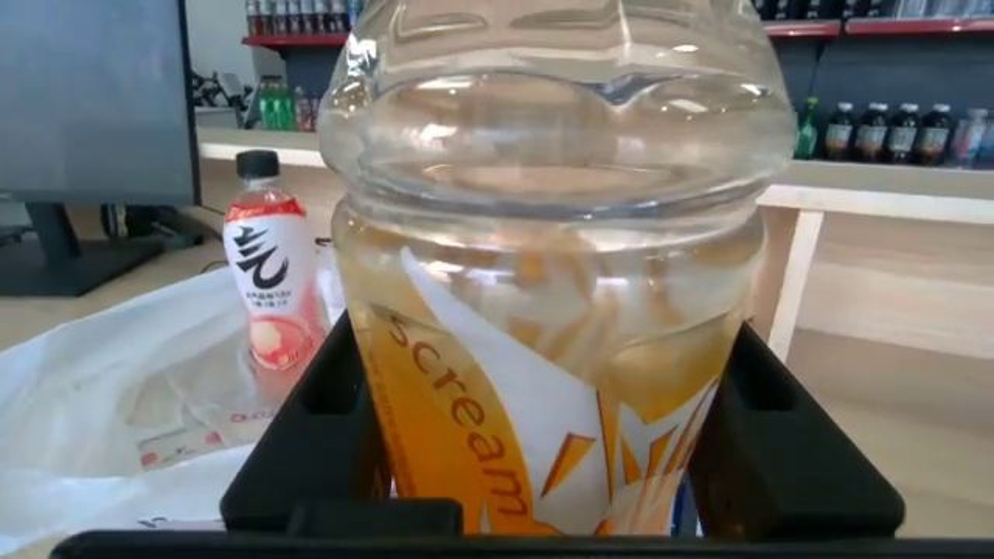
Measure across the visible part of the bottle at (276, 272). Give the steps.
Actual size ≈ 6.1 cm
Edge pixels: (236, 282), (316, 263)
Size in the image = √((316 − 236)² + (282 − 263)²) = 82 px
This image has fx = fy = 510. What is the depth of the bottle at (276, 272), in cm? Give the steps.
Depth = focal length × actual size ÷ size in the image = 510 × 6.1 ÷ 82 = 37.9 cm
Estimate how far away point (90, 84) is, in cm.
63.4
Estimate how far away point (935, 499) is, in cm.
34.4
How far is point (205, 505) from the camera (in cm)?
29.3
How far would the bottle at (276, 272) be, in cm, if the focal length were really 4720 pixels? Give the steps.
Depth = focal length × actual size ÷ size in the image = 4720 × 6.1 ÷ 82 = 351.1 cm
